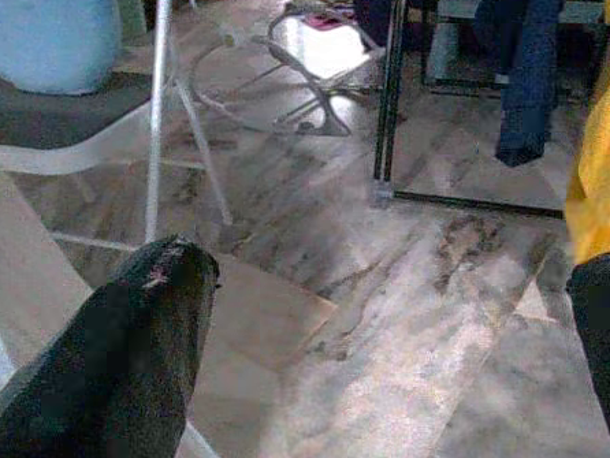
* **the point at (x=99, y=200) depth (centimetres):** 132.7
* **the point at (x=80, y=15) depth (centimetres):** 88.9
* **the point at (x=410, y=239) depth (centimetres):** 115.9
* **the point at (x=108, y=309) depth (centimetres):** 7.3
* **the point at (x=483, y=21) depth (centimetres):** 83.5
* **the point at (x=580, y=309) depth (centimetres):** 9.9
